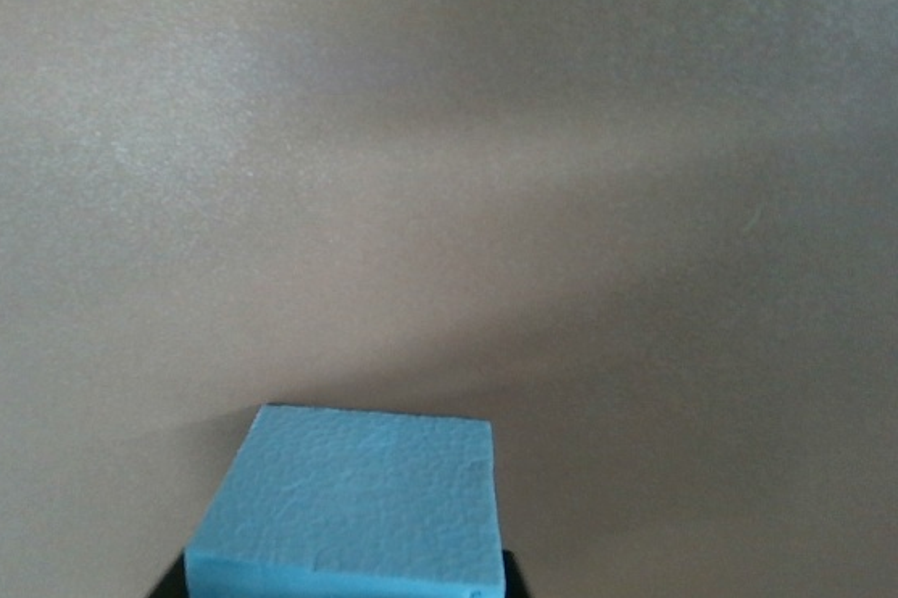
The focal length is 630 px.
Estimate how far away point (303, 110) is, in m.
0.132
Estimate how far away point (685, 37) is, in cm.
12.1
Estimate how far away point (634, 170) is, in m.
0.131
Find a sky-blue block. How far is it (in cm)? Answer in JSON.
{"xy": [344, 566], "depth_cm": 11.1}
